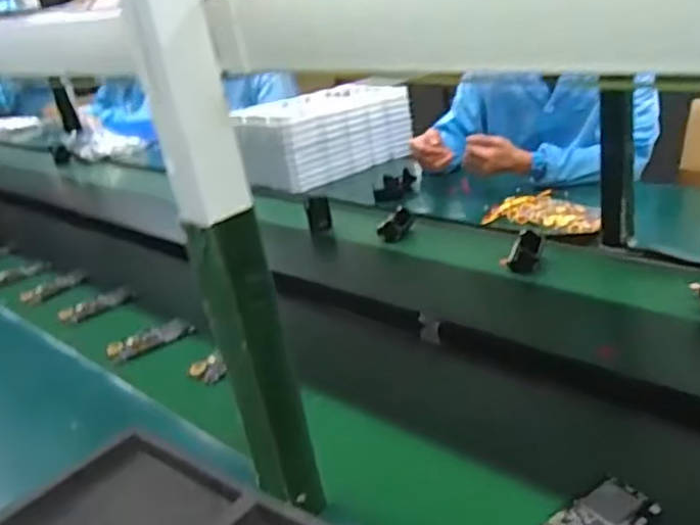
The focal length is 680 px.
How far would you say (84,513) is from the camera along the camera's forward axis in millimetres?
705

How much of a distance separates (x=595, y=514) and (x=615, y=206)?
0.56 meters

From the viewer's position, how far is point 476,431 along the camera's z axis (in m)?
0.69

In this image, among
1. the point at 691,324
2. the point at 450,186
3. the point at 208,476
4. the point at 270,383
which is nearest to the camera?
the point at 270,383

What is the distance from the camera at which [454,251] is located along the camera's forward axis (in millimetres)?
1163

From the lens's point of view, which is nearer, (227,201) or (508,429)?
(227,201)

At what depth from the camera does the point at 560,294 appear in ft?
3.24

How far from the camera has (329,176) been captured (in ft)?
5.44

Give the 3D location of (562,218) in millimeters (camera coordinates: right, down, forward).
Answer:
(381, -80, 1179)

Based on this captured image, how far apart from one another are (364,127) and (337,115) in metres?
0.09

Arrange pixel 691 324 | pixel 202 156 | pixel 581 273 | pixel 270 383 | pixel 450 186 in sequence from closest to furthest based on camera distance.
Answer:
pixel 202 156 → pixel 270 383 → pixel 691 324 → pixel 581 273 → pixel 450 186

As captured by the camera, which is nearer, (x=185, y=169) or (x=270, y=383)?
(x=185, y=169)

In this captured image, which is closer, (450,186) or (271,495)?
(271,495)

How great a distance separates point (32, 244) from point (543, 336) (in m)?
1.52

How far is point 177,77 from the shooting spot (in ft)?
1.54

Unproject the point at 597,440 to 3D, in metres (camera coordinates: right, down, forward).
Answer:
(0.248, 0.179, 0.653)

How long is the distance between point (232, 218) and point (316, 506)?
0.924ft

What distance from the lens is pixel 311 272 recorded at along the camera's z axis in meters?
1.38

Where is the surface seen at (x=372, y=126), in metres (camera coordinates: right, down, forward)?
(0.062, -0.349, 1.754)

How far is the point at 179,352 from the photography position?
1.02m

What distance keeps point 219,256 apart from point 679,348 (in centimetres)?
65.2

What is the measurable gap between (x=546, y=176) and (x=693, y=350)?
0.61m

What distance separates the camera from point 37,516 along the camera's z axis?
68.4cm
